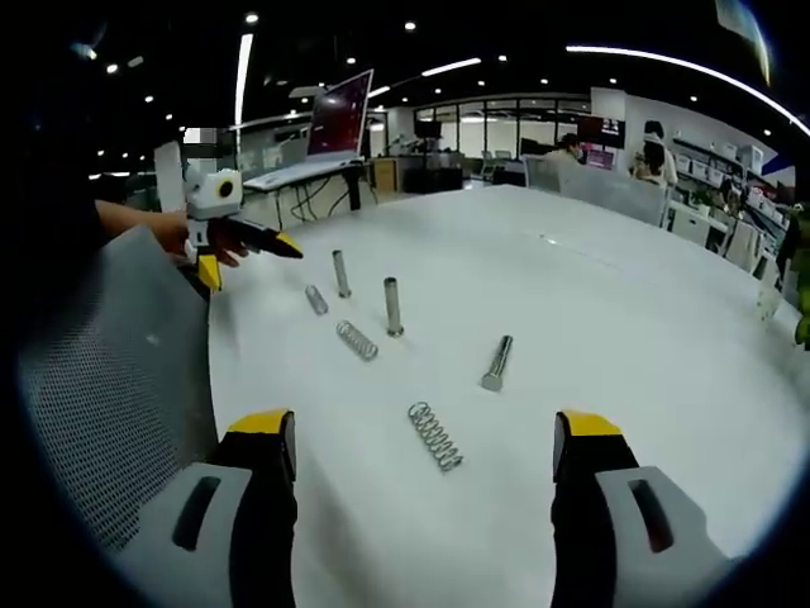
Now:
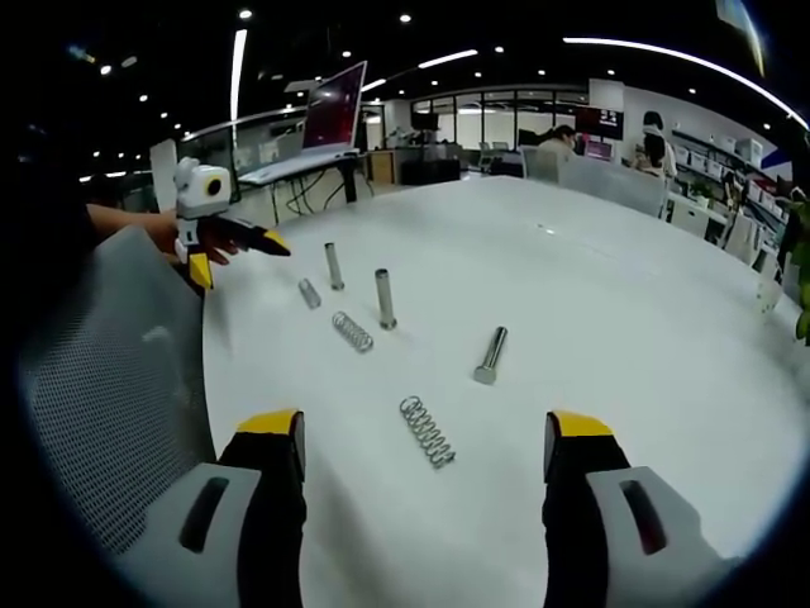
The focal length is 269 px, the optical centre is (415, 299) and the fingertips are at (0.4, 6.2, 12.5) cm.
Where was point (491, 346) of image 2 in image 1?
[497, 354]
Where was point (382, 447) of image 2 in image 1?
[389, 452]
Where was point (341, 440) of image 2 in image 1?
[346, 445]
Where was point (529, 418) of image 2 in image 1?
[534, 425]
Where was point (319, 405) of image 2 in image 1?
[321, 412]
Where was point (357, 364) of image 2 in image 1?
[362, 372]
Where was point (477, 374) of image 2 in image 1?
[485, 381]
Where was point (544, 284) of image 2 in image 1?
[548, 293]
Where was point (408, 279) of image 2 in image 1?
[416, 287]
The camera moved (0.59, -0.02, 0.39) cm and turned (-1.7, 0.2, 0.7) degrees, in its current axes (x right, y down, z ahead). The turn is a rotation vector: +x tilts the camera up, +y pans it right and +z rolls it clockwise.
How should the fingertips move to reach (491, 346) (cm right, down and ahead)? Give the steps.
Same point in image 1: (497, 354)
Lens distortion: small
Without the rotation = (497, 354) rotated by (1.7, -0.2, -0.7) degrees = (496, 345)
Parallax in x = 496 − 491 = 5 px, too small to triangulate
Depth by eye ≈ 21.9 cm
Right of the camera ≈ 6.5 cm
Down from the camera ≈ 4.0 cm
Offset = (right, down, depth) − fingertips = (6.5, 4.0, 21.9) − (0.4, 6.2, 12.5) = (6.1, -2.2, 9.4) cm
Between the fingers? no
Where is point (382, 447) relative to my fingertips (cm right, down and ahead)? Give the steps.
Same point in image 1: (389, 452)
Lens distortion: too large to triangulate
Depth by eye ≈ 15.5 cm
Right of the camera ≈ -2.1 cm
Down from the camera ≈ 9.6 cm
Offset = (right, down, depth) − fingertips = (-2.1, 9.6, 15.5) − (0.4, 6.2, 12.5) = (-2.5, 3.4, 3.0) cm
Between the fingers? no
